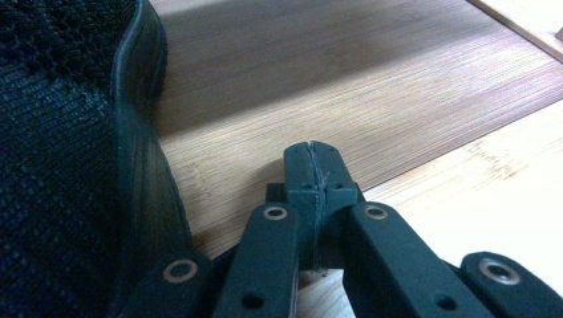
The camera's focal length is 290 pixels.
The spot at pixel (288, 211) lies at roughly 7 centimetres from the camera.
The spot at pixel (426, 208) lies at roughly 11 centimetres from the camera.
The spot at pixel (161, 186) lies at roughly 9 centimetres from the camera.
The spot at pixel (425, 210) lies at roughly 11 centimetres from the camera.
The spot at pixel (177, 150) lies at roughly 12 centimetres from the camera.
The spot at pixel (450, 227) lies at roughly 11 centimetres from the camera.
